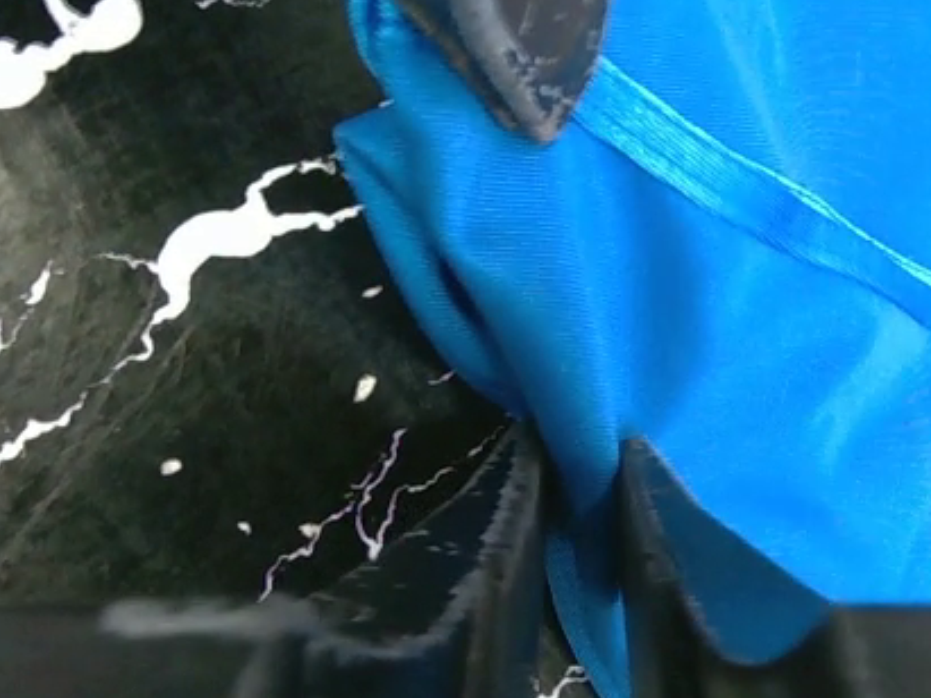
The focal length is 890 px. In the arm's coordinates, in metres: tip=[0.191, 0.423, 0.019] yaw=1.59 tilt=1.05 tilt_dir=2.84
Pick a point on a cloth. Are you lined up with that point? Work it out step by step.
Cloth: pixel (895, 227)
Spot straight below the gripper: (573, 456)
Offset right in the image ≈ 0.080 m
Offset up in the image ≈ 0.046 m
Image right, in the arm's axes = (cos(yaw), sin(yaw)) = (cos(1.59), sin(1.59)) = (-0.019, 1.000)
Image up, in the arm's axes = (-sin(yaw), cos(yaw)) = (-1.000, -0.019)
Move = offset right * image right + offset up * image up = 0.080 * (-0.019, 1.000) + 0.046 * (-1.000, -0.019) = (-0.048, 0.079) m
Target = tip + move = (0.191, 0.423) + (-0.048, 0.079) = (0.143, 0.502) m
Length of the move = sqrt((-0.048)^2 + 0.079^2) = 0.092 m
Lined up (within 0.02 m)? 0.092 >= 0.02, so no
